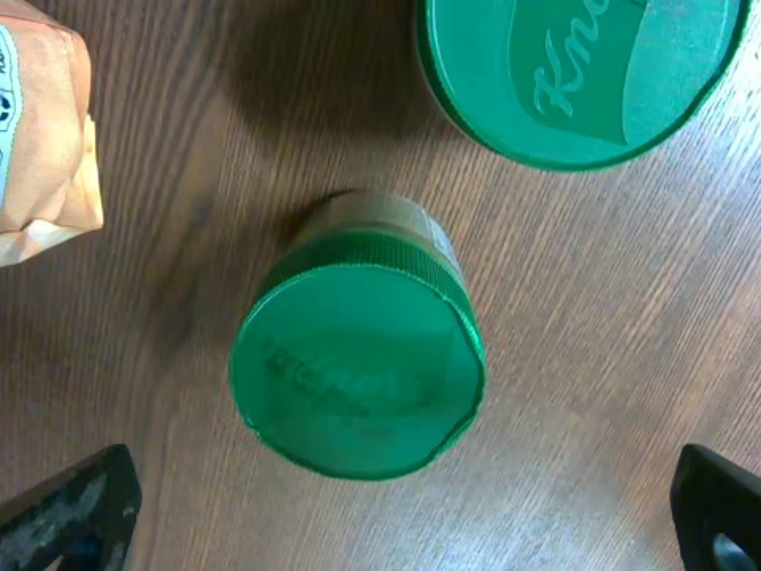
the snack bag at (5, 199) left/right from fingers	12.2 cm left
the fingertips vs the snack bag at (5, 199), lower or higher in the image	lower
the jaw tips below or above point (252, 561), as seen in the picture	above
